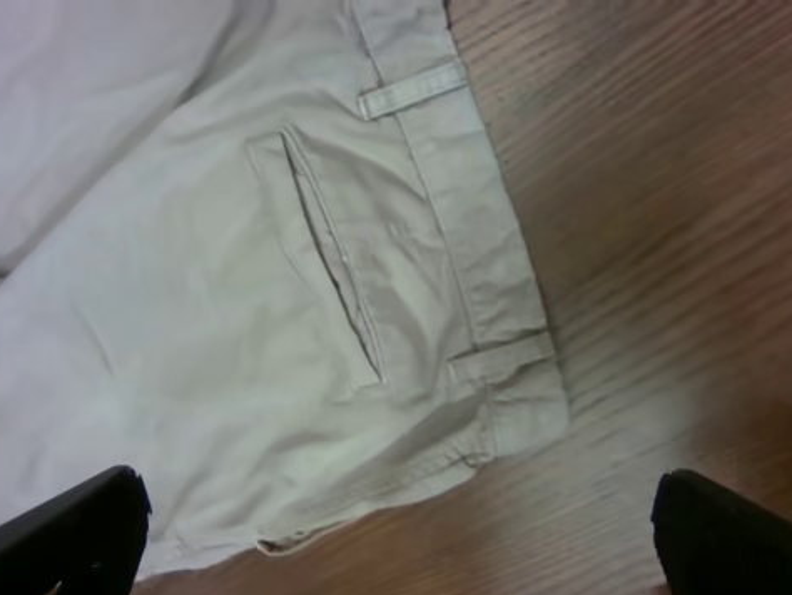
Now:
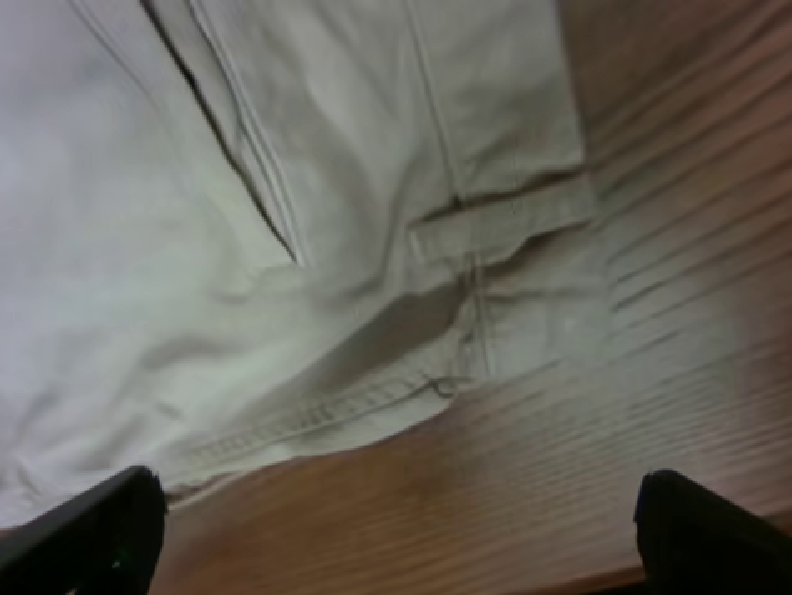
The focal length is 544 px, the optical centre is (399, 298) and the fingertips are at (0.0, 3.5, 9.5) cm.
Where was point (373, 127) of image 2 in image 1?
[428, 306]
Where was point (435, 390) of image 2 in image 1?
[464, 462]
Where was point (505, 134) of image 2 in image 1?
[501, 309]
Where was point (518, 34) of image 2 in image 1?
[506, 257]
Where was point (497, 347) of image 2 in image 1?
[502, 433]
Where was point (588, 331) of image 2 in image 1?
[556, 422]
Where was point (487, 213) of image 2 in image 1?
[492, 353]
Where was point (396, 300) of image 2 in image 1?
[440, 405]
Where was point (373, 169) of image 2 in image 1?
[427, 329]
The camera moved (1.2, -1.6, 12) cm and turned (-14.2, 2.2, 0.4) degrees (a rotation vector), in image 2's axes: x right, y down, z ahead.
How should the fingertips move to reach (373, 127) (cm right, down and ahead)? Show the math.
In image 1: (428, 306)
Lens distortion: small
With the camera's turn undone = (428, 306) rotated by (14.2, -2.2, -0.4) degrees = (407, 169)
Shift in y = 169 - 127 = 42 px
Pixels from centre = 169 - 298 = -129 px
Depth = (focal length * move down - pixels from centre * move ahead) / shift = (544 * (-1.6) - (-129) * 12) / 42 = (-870.4 - (-1548)) / 42 = 677.6 / 42 = 16.1 cm
Right of the camera = (x - centre x) * depth / focal length = (373 - 399) * 16.1 / 544 = -0.8 cm
Down from the camera = (y - centre y) * depth / focal length = (127 - 298) * 16.1 / 544 = -5.1 cm
From the fingertips = (right, down, depth) - fingertips = (-0.8, -5.1, 16.1) - (0.0, 3.5, 9.5) = (-0.8, -8.6, 6.6) cm
Is that point where the fingertips would close? no
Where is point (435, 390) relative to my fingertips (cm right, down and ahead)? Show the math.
In image 1: (464, 462)
Lens distortion: small
With the camera's turn undone = (464, 462) rotated by (14.2, -2.2, -0.4) degrees = (441, 322)
Shift in y = 322 - 390 = -68 px
Pixels from centre = 322 - 298 = 24 px
Depth = (focal length * move down - pixels from centre * move ahead) / shift = (544 * (-1.6) - 24 * 12) / (-68) = (-870.4 - 288) / (-68) = -1158.4 / (-68) = 17.0 cm
Right of the camera = (x - centre x) * depth / focal length = (435 - 399) * 17.0 / 544 = 1.1 cm
Down from the camera = (y - centre y) * depth / focal length = (390 - 298) * 17.0 / 544 = 2.9 cm
From the fingertips = (right, down, depth) - fingertips = (1.1, 2.9, 17.0) - (0.0, 3.5, 9.5) = (1.1, -0.6, 7.5) cm
Is that point where the fingertips would close? no
